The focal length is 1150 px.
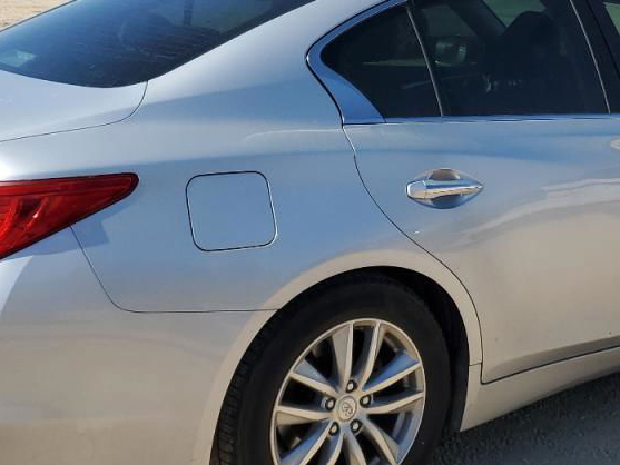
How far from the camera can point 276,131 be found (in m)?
3.10

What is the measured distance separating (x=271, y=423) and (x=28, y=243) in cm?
81

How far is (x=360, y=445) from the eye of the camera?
132 inches

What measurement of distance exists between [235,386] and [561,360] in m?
1.25

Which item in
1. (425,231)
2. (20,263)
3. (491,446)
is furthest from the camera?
(491,446)

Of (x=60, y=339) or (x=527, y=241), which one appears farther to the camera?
(x=527, y=241)

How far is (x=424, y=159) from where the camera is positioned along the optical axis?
10.9 ft

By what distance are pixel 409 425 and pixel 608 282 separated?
2.83ft

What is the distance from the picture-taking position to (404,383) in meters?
3.39

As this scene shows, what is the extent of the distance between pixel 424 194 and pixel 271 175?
0.49 m

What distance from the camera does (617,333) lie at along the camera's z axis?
12.6 feet

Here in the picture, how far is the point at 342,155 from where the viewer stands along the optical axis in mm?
3164

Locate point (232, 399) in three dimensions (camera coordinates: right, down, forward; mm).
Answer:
(-201, 438, 3031)

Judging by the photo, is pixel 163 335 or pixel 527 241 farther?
pixel 527 241

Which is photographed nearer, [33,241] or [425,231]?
[33,241]

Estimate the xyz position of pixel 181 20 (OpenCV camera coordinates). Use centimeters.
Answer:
(-39, -65, 356)

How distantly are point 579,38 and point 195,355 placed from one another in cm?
185

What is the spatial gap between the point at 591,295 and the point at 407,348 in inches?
29.4

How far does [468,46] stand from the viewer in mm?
3663

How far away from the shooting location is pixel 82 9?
13.2ft

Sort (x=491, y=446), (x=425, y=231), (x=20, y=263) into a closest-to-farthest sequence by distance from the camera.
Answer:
(x=20, y=263)
(x=425, y=231)
(x=491, y=446)

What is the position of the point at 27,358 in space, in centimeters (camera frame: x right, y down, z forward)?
(-66, 30, 276)

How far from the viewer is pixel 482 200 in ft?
11.1
